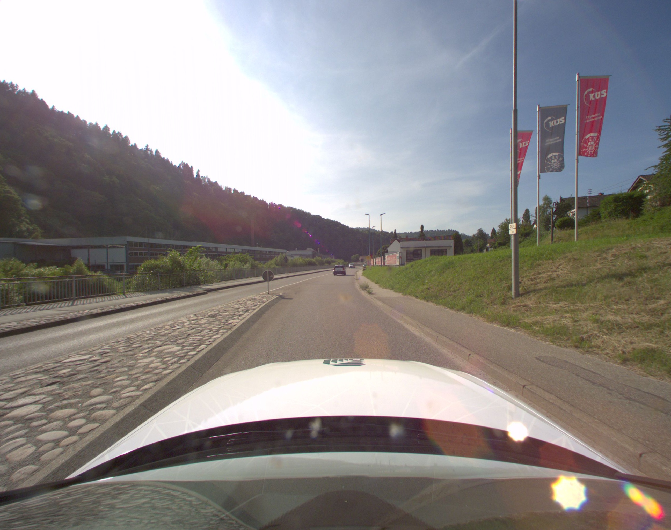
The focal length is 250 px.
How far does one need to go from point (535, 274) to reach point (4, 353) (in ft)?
41.2

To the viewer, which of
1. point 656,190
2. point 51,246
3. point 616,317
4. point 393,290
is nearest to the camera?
point 616,317

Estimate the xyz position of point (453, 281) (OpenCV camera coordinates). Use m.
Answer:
(4.23, 0.67, 9.38)

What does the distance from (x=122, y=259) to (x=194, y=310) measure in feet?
247

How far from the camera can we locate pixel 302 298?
12.3 m

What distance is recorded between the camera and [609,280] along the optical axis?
16.2ft

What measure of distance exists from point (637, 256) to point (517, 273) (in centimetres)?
241

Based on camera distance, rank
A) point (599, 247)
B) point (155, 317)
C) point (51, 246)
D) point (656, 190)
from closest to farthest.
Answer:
point (599, 247) < point (155, 317) < point (656, 190) < point (51, 246)

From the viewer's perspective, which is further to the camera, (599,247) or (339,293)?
(339,293)

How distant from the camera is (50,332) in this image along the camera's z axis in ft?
23.7

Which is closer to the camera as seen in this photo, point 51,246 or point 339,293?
point 339,293

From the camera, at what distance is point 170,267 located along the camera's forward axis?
59.7 feet

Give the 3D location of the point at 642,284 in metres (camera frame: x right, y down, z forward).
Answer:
(5.27, 0.36, 4.38)

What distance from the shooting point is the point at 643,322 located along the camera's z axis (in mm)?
3645

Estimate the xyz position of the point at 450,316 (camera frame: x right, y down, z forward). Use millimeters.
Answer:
(2869, 1355, 6542)

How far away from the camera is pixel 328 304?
392 inches

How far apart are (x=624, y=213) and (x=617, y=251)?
54511 mm

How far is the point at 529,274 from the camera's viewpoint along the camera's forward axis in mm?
6869

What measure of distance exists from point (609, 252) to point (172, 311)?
1373 cm

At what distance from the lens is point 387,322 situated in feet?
21.9

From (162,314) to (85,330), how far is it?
2.33 metres

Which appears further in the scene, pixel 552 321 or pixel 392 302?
pixel 392 302

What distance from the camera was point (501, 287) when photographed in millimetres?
6948
